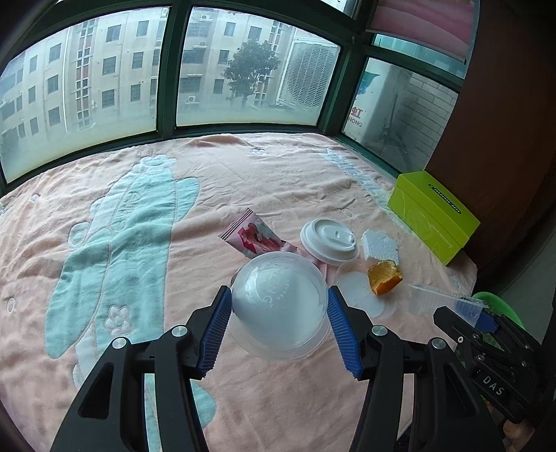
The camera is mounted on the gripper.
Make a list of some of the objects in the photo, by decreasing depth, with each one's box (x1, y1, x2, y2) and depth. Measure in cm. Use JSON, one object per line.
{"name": "green box", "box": [389, 171, 480, 265], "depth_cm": 32.8}
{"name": "white foam block", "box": [362, 229, 399, 265], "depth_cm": 30.0}
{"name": "white plastic cup lid", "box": [300, 218, 358, 266], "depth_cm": 29.3}
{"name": "orange peel", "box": [368, 260, 403, 296], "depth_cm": 25.1}
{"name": "pink snack wrapper", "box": [219, 209, 327, 280], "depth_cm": 24.1}

